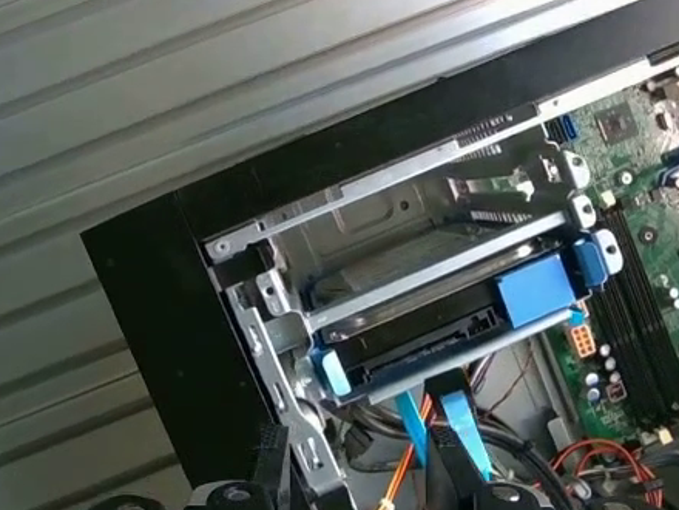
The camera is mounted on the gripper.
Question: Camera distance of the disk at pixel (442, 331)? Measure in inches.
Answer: roughly 9.2 inches

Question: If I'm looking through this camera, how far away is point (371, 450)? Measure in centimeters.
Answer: roughly 38.5 centimeters

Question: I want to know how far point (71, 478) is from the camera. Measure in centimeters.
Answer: roughly 38.2 centimeters

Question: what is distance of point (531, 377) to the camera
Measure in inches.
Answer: roughly 15.7 inches

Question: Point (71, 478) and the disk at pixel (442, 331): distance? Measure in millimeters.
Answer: roughly 276 millimeters

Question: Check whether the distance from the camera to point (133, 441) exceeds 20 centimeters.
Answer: yes

